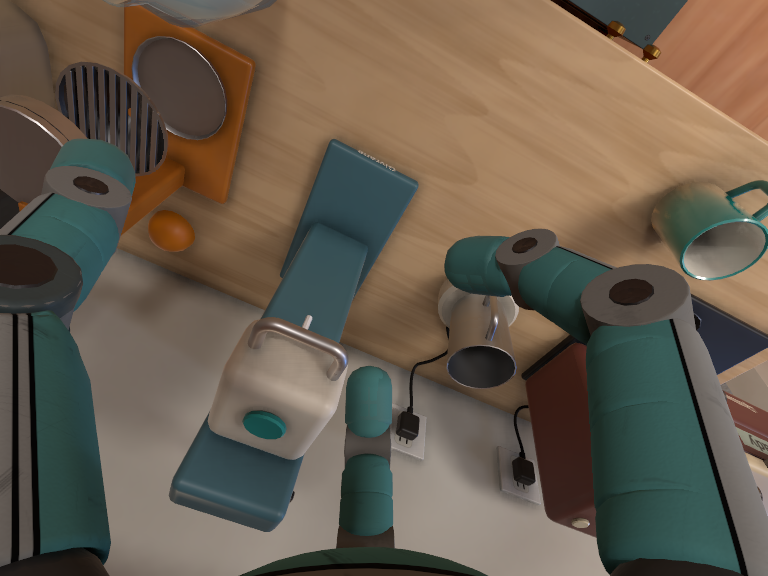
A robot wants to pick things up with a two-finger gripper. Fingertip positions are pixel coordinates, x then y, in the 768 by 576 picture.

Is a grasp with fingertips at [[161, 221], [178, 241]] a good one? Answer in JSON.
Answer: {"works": false, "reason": "too_narrow"}

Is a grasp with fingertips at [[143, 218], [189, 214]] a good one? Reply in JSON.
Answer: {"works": false, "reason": "slips"}

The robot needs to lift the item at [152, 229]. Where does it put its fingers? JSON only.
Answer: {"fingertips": [[152, 208], [187, 252]]}

